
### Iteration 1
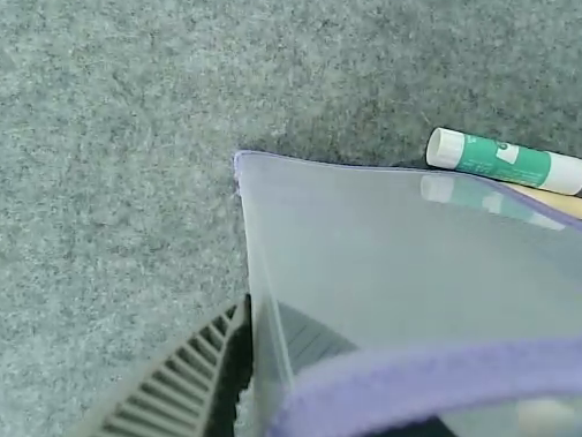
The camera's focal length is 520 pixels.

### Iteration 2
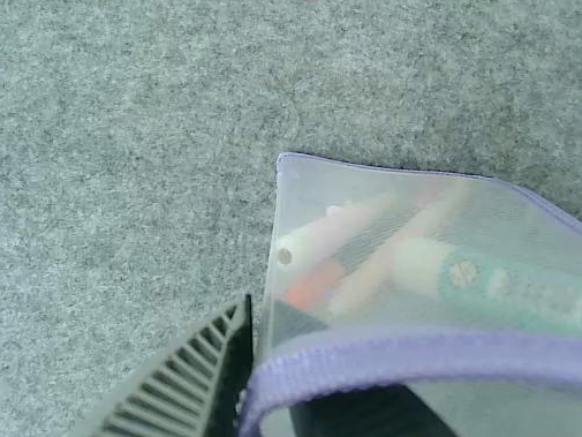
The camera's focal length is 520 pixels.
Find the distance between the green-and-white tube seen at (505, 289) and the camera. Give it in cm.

24.8 centimeters

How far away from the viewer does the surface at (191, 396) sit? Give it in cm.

9.4 centimeters

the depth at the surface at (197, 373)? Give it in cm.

10.2 centimeters


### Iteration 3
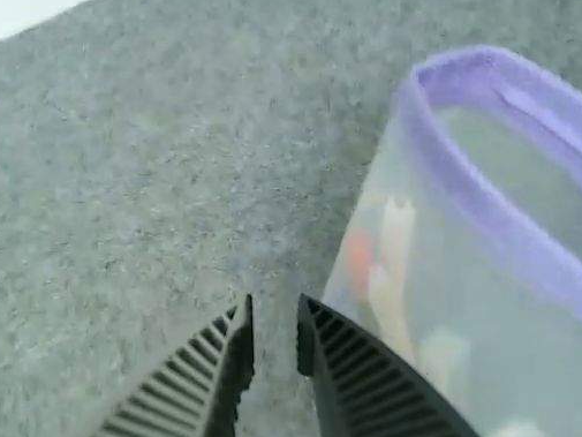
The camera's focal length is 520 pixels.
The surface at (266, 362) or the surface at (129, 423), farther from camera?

The surface at (266, 362)

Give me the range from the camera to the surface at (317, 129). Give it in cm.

36.5 centimeters

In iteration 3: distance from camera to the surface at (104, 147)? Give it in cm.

37.2 centimeters

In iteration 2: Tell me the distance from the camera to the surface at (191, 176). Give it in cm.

28.8 centimeters

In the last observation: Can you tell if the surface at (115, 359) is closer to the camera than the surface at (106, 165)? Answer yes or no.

Yes

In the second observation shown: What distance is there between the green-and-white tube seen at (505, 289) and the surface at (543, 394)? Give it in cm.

5.5 centimeters

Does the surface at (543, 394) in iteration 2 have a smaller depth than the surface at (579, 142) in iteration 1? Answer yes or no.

Yes

